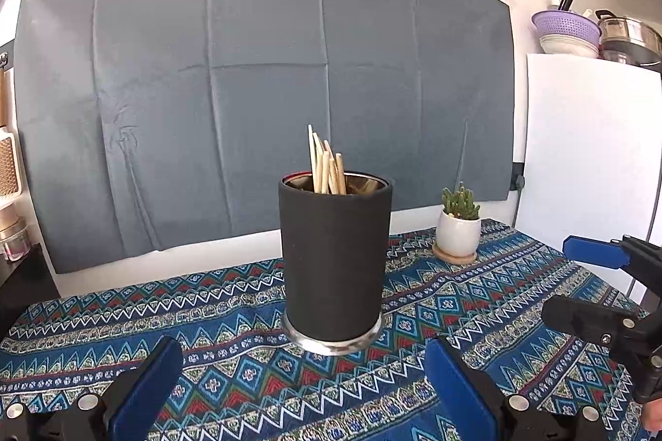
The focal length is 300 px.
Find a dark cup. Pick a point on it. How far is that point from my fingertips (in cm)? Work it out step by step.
Where the fingertips would meet: pixel (301, 333), depth ~ 13.1 cm
Dark cup: pixel (334, 239), depth ~ 24.7 cm
Ahead = object depth - fingertip depth = 24.7 - 13.1 = 11.6 cm
Right of the fingertips ~ 2.7 cm
Down from the fingertips ~ -4.8 cm
Total distance = sqrt(ahead**2 + right**2 + down**2) = sqrt(11.6**2 + 2.7**2 + (-4.8)**2) = 12.8 cm
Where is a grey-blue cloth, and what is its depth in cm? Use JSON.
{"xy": [176, 67], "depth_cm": 38.6}
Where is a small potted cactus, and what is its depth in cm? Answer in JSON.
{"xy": [459, 221], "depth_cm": 42.1}
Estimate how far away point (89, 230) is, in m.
0.450
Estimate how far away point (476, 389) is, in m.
0.073
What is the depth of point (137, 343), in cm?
30.4
